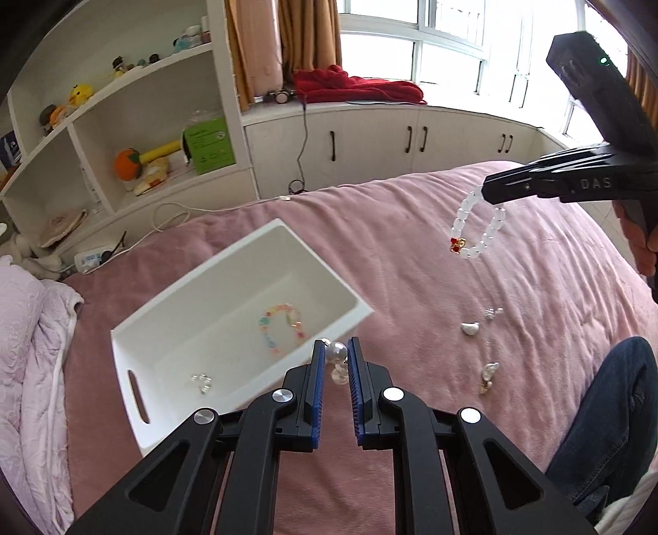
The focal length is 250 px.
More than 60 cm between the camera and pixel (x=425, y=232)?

No.

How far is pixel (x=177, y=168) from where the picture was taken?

51.2 cm.

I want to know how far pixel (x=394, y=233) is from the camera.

43.6 cm.

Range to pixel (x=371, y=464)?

23.2 cm.

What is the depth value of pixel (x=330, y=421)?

26.5 cm.

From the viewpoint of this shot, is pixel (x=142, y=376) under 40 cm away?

Yes.

